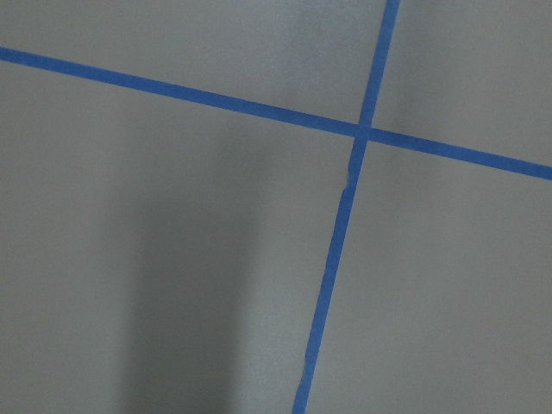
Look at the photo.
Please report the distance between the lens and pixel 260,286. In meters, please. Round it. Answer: 0.31 meters
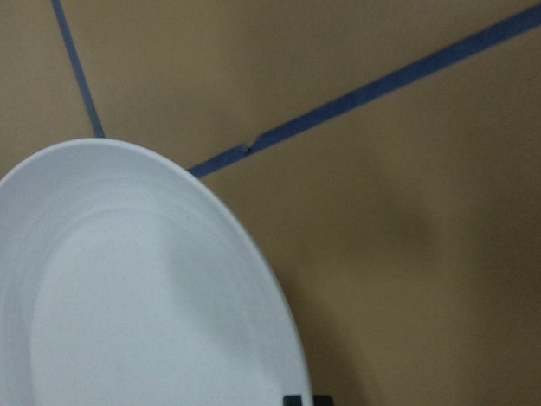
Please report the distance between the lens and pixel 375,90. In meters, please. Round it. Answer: 0.23 meters
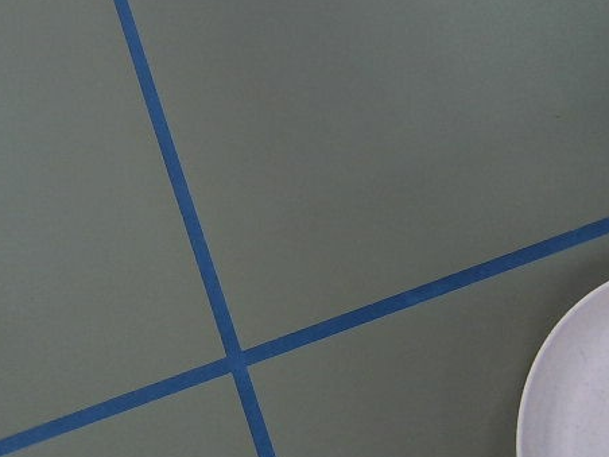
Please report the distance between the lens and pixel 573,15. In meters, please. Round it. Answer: 0.44 meters
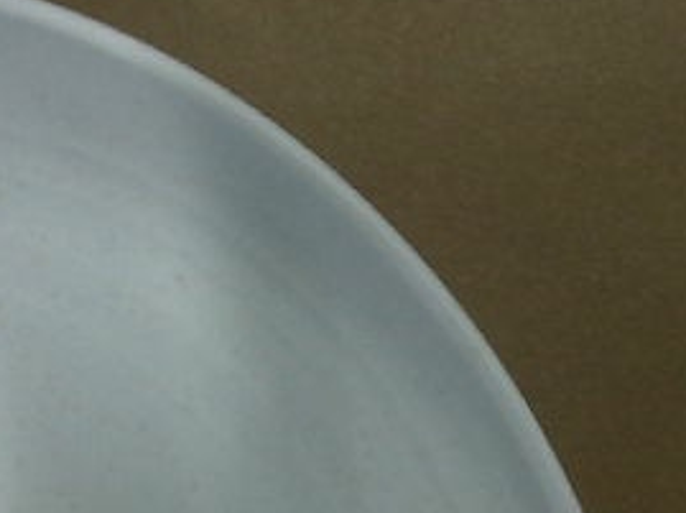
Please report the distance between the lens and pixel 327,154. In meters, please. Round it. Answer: 0.17 meters
